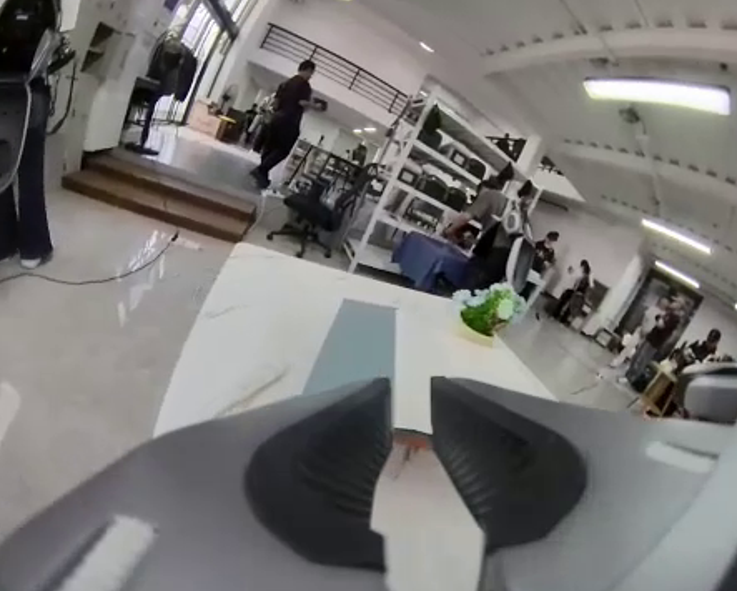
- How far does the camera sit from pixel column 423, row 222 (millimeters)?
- It's 3204 mm away.
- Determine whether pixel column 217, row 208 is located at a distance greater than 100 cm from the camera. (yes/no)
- Yes.
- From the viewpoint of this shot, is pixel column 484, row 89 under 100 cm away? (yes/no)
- No.
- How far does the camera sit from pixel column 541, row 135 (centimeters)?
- That's 269.6 cm.
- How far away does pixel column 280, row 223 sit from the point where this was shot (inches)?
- Around 105.4 in.
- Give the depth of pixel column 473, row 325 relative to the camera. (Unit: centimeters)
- Roughly 46.2 cm from the viewpoint.
